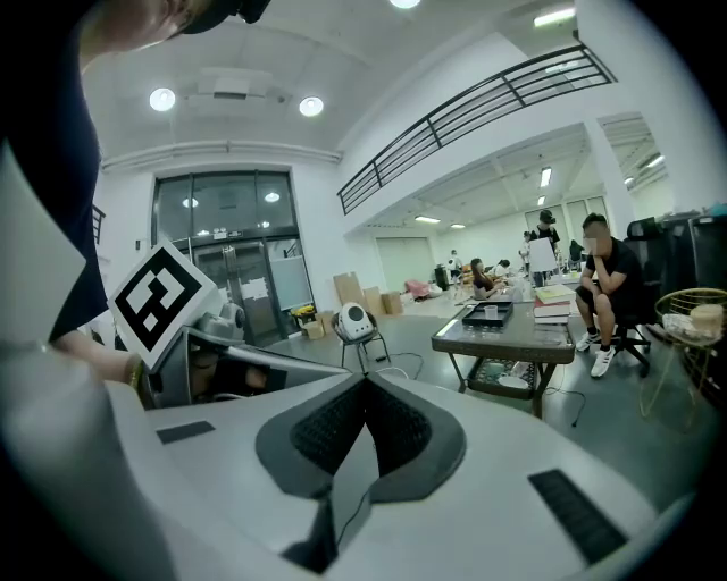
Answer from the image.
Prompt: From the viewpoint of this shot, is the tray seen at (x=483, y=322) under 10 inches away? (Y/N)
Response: N.

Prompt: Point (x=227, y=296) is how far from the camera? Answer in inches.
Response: ~123.7 inches.

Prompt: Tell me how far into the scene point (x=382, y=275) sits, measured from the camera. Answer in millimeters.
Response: ~5418 millimeters.

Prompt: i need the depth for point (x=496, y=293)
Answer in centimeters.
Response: ~230.8 centimeters.

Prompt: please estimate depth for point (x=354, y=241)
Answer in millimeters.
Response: ~4893 millimeters.

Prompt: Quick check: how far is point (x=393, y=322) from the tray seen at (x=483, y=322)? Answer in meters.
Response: ~2.866 meters.

